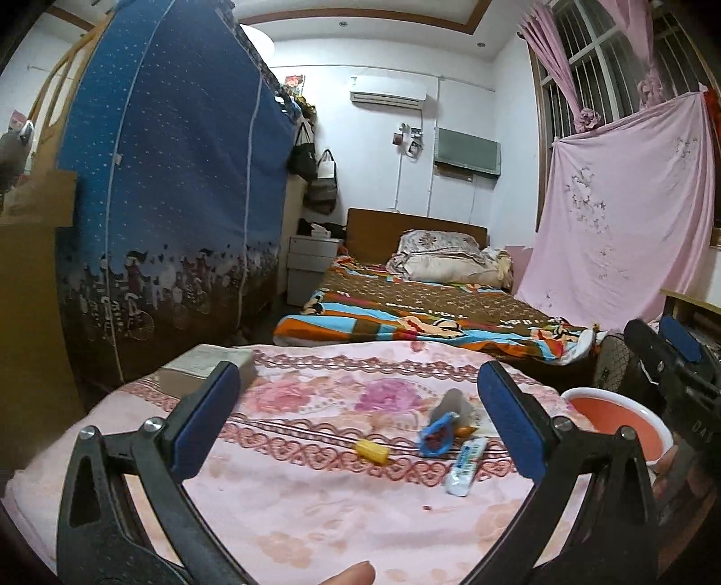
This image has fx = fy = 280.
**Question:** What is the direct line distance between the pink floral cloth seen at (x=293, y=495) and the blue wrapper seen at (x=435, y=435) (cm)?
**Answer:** 13.1

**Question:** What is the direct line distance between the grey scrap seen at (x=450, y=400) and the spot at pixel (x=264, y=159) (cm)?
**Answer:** 152.9

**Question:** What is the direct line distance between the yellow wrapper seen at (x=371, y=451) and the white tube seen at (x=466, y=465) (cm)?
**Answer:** 8.8

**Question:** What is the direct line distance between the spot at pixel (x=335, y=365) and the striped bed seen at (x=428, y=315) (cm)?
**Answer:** 85.9

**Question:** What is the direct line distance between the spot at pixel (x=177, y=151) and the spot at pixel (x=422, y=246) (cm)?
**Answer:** 195.7

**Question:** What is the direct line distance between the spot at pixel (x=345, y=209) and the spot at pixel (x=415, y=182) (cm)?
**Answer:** 76.5

